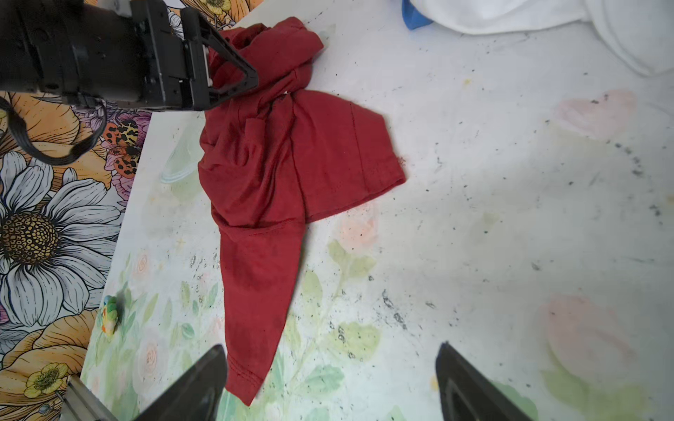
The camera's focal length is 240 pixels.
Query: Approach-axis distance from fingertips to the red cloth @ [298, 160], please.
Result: 0.215 m.
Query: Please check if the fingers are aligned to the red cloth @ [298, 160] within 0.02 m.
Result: No.
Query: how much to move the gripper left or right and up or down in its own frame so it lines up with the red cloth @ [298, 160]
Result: Left: 0.035 m and up: 0.023 m.
